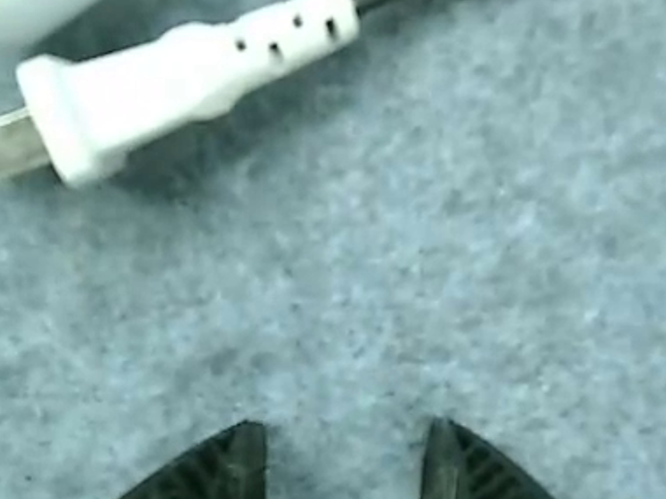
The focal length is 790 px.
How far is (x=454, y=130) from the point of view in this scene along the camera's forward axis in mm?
109

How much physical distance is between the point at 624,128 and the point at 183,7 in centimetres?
6.1

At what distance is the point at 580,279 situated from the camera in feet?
0.373

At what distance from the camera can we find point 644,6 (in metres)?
0.105

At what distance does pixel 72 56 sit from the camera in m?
0.107

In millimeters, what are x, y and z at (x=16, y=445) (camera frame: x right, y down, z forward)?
(-49, 30, 120)

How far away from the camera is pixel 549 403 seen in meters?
0.118

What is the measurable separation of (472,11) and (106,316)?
0.217 feet

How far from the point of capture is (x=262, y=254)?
113 mm

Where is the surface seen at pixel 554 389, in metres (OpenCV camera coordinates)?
(0.033, 0.021, 0.118)

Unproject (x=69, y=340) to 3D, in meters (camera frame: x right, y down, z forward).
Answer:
(-0.039, 0.013, 0.116)

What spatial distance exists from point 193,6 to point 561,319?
67mm

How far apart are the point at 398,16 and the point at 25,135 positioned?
0.049m

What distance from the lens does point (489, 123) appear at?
108 mm

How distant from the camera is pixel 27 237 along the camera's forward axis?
0.369 feet

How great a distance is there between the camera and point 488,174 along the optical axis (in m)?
0.110

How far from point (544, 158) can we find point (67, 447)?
0.083m

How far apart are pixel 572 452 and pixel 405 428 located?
1.02 inches
